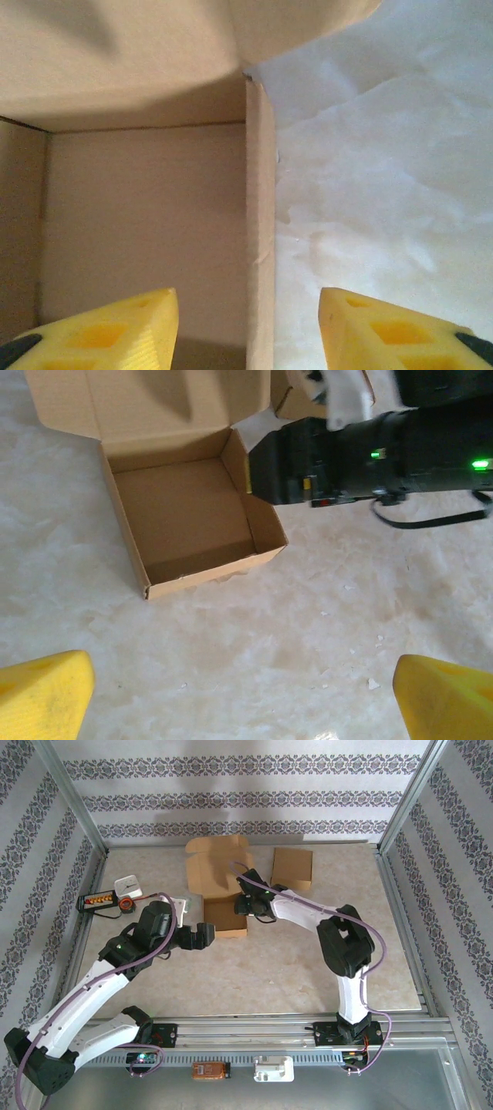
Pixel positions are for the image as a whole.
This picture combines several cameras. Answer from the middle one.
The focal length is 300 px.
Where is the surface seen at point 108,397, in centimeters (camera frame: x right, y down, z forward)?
(-12.3, -14.9, 27.8)

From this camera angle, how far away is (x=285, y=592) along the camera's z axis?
1.166ft

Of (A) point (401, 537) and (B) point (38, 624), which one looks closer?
(B) point (38, 624)

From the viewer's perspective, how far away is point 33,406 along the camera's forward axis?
337mm

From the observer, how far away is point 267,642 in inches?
12.88

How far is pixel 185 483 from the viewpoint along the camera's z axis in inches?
14.35

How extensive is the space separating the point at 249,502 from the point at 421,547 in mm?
284

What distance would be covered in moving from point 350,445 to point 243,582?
183 millimetres

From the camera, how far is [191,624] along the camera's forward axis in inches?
12.18

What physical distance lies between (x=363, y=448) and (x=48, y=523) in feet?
0.97

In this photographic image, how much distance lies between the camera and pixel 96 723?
10.05 inches

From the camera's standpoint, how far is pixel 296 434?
0.23m

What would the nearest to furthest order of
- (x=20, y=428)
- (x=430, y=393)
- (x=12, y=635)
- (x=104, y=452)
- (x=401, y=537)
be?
(x=430, y=393) < (x=12, y=635) < (x=104, y=452) < (x=20, y=428) < (x=401, y=537)

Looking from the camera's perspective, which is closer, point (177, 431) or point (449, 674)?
point (449, 674)

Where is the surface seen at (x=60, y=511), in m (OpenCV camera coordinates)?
(-0.186, -0.047, 0.307)

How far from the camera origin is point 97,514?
1.044 ft

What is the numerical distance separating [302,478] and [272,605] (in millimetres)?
163

